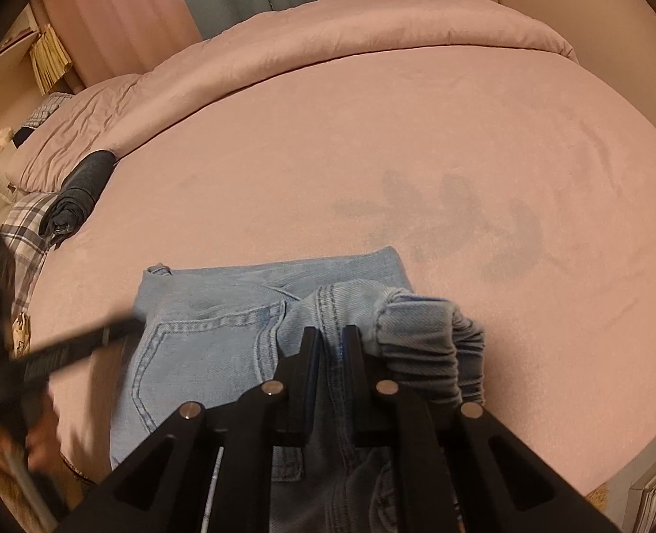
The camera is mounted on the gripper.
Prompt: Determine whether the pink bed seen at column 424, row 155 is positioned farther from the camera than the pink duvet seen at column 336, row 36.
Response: No.

